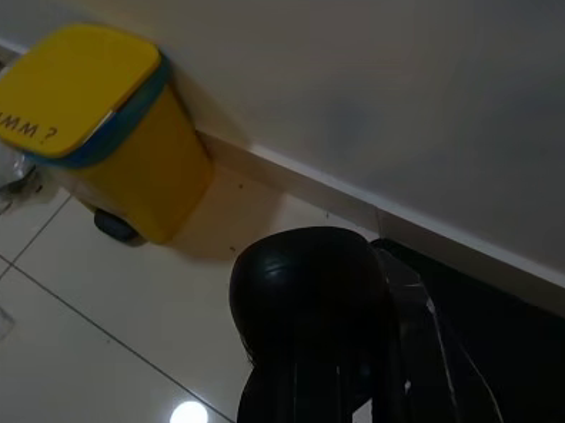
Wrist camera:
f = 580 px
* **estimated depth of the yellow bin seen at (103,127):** 720mm
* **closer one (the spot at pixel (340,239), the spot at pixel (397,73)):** the spot at pixel (340,239)
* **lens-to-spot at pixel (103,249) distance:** 945mm
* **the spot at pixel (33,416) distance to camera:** 847mm
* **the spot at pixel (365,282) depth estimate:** 84mm
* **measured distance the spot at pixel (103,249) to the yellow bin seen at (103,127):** 287mm
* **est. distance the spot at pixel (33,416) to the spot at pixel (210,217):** 382mm
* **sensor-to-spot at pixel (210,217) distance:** 923mm
